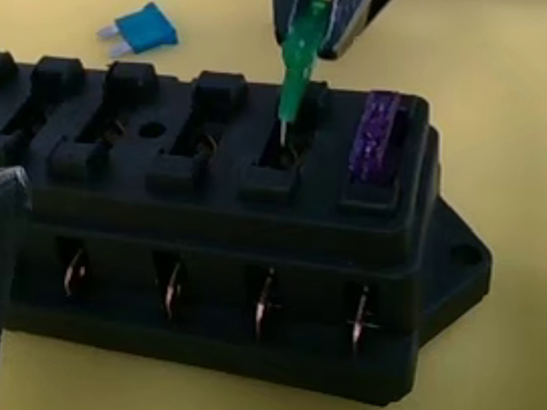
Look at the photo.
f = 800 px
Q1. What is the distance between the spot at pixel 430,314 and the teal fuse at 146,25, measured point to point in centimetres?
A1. 12.3

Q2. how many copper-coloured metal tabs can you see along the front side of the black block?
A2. four of them

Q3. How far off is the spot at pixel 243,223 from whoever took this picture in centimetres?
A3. 12.3

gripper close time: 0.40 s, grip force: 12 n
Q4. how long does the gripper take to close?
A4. the gripper takes 0.40 s to close.

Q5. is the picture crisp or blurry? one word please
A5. blurry

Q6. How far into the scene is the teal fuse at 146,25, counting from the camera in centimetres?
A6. 21.6

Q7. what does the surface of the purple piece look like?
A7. it has a mottled, speckled look with lighter purple flecks.

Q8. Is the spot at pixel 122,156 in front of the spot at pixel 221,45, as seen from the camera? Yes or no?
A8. yes

